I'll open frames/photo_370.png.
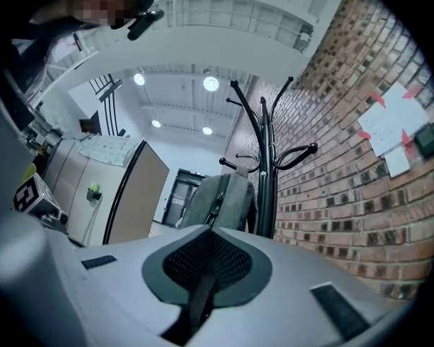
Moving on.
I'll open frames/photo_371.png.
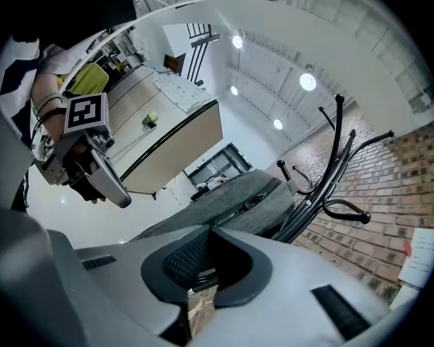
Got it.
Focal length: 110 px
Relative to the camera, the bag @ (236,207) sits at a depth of 13.7 cm.
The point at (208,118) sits 127.5 cm from the camera.
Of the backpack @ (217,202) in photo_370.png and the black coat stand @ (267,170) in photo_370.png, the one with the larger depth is the black coat stand.
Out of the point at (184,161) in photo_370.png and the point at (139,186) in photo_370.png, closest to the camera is the point at (139,186) in photo_370.png.
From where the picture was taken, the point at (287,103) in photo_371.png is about 354.4 cm away.
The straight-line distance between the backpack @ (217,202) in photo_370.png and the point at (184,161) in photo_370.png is 513.5 cm.
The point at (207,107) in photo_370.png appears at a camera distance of 436.2 cm.
